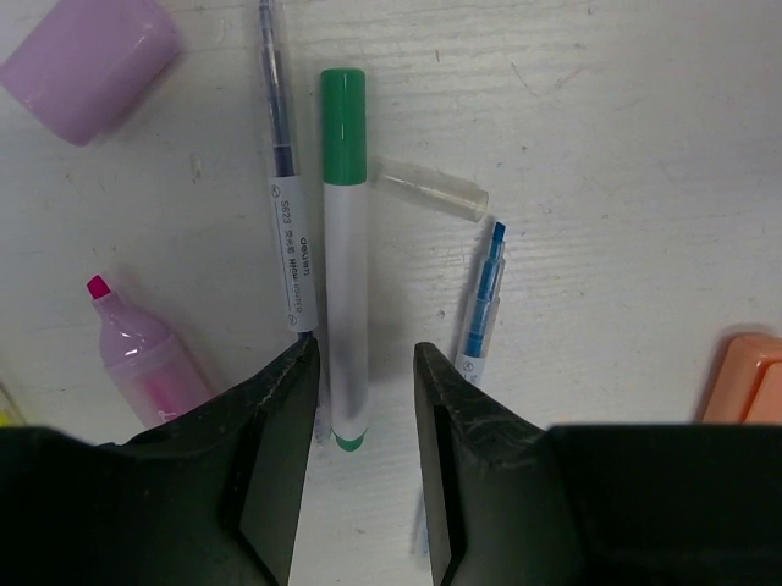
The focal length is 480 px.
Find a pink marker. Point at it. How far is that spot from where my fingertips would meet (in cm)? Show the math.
Where the fingertips would meet: pixel (364, 351), depth: about 14.9 cm
Pink marker: pixel (148, 365), depth: about 14.8 cm
Forward = object depth - fingertip depth = 14.8 - 14.9 = -0.1 cm
Right of the fingertips: about -6.7 cm
Down from the fingertips: about 0.4 cm
Straight-line distance = sqrt(forward^2 + right^2 + down^2) = sqrt((-0.1)^2 + (-6.7)^2 + 0.4^2) = 6.7 cm
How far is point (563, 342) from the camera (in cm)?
17.2
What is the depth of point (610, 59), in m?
0.140
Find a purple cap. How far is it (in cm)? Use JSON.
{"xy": [93, 51], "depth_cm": 11.3}
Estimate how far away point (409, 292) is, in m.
0.160
